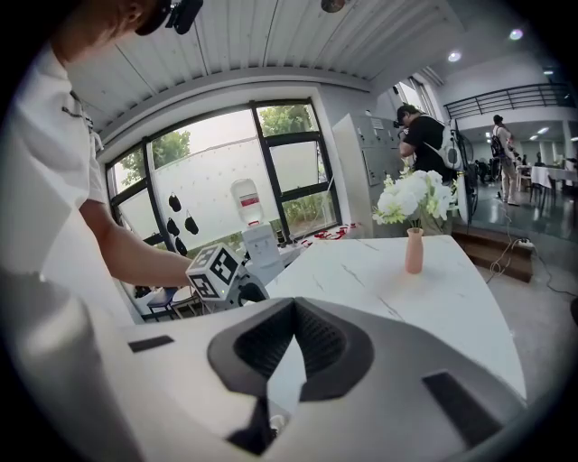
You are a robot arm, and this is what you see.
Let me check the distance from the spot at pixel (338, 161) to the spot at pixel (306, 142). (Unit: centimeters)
roughly 60.2 cm

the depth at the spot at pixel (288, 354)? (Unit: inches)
roughly 9.0 in

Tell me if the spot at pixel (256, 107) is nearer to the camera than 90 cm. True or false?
false

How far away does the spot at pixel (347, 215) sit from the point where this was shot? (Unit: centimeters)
roughly 202.5 cm

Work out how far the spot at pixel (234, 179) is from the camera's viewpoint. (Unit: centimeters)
roughly 173.7 cm

